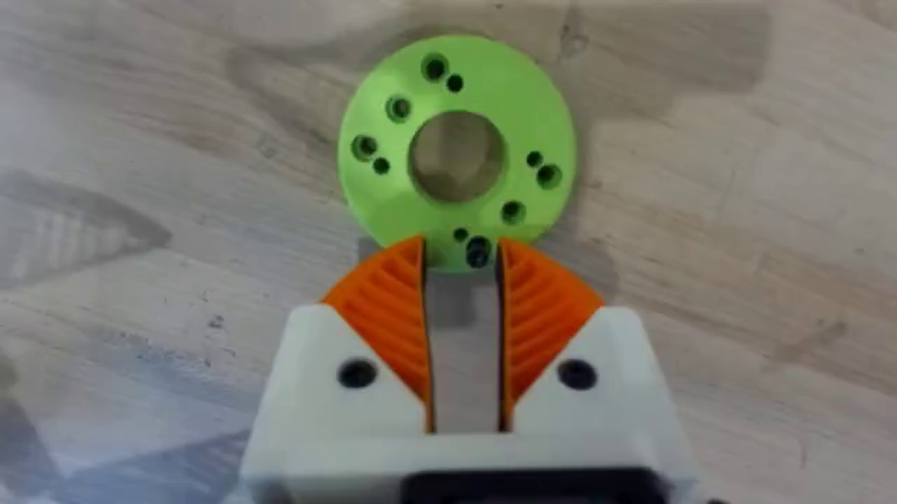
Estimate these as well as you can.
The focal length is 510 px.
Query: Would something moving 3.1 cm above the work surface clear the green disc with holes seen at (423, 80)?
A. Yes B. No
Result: B. No
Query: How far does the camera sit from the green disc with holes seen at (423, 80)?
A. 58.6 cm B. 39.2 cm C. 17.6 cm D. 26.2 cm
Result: C. 17.6 cm
